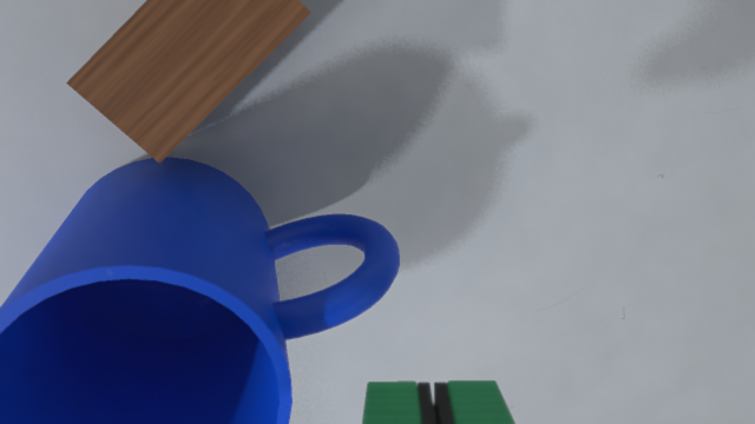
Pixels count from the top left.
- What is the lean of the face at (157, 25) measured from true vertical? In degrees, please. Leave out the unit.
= 90
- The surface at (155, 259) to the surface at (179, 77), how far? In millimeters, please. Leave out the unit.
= 68
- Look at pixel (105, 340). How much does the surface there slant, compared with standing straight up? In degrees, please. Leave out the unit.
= 0
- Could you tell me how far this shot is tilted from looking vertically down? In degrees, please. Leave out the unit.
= 23
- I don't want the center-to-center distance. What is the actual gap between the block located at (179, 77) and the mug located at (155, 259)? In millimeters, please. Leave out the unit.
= 5
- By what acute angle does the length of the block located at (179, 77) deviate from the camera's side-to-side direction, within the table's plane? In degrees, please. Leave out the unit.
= 42
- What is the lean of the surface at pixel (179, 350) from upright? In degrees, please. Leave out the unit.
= 0
